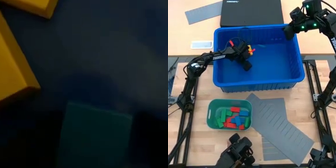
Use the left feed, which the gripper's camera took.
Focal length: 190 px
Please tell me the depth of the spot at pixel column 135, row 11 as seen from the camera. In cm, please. roughly 10.9 cm
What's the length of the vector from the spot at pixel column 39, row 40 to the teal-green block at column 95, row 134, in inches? roughly 2.5 in
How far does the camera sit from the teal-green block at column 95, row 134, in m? roughly 0.094 m
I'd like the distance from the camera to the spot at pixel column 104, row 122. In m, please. roughly 0.094 m
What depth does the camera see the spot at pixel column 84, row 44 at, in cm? roughly 10.9 cm
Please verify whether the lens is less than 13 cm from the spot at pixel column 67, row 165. yes
